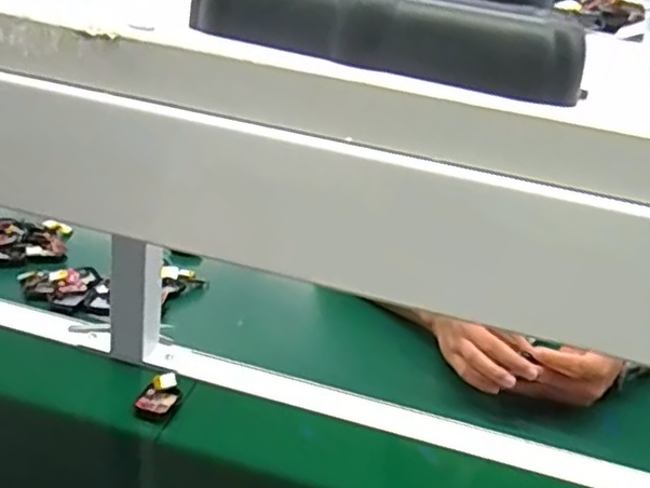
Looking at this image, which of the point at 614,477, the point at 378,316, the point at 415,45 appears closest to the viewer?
the point at 415,45

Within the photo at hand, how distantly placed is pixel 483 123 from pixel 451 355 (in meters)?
0.620

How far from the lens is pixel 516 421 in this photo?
74.9 centimetres

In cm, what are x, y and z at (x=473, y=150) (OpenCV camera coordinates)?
(3.6, -2.3, 16.9)

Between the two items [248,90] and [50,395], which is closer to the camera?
[248,90]

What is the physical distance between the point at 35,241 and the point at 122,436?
0.299 metres

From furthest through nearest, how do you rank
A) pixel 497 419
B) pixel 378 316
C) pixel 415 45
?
1. pixel 378 316
2. pixel 497 419
3. pixel 415 45

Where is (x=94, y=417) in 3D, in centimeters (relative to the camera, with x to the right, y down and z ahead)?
(-24.7, 18.5, 73.9)

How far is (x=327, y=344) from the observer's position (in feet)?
2.748

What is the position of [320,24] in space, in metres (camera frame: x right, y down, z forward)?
(-0.001, -0.057, 0.181)

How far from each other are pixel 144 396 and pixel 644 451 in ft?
1.691

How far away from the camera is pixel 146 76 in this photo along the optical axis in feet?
0.598

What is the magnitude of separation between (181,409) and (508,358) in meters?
0.333

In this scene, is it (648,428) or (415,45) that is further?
(648,428)

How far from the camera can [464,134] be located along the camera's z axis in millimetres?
168

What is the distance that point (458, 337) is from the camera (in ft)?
2.501

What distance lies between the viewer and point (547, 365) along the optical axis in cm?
72.1

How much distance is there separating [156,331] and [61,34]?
23.32 inches

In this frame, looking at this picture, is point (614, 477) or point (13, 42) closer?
point (13, 42)

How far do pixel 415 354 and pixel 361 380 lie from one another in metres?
0.074

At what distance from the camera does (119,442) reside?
77.0 centimetres

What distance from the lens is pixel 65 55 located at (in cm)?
18.7

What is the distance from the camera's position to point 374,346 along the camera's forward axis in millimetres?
840
